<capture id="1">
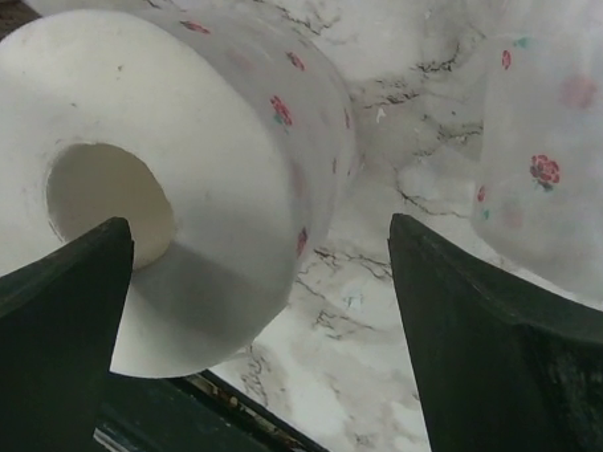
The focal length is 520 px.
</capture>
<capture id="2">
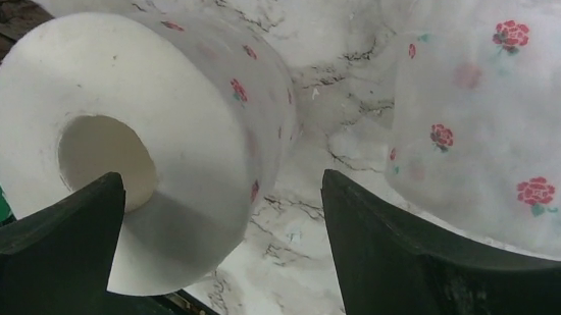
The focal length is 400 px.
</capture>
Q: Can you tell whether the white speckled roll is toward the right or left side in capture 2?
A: left
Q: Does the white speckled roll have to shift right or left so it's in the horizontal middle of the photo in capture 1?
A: right
